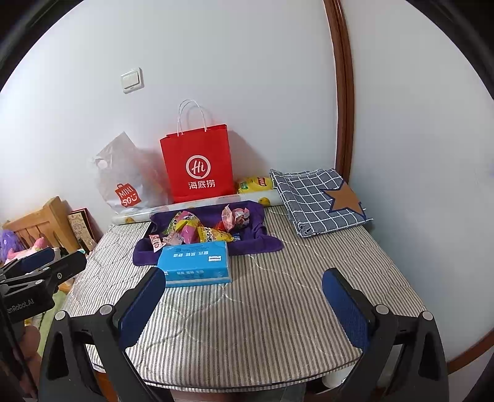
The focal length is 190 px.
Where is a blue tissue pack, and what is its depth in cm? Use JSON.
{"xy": [196, 263], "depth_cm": 36.9}
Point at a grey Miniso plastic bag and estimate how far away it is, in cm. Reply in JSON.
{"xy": [123, 179], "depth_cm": 55.8}
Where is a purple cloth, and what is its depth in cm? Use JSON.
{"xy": [265, 244], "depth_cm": 46.4}
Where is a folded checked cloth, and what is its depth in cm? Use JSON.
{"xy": [318, 201], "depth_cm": 58.6}
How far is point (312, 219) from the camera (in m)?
0.512
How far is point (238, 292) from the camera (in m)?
0.367
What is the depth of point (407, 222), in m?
0.405
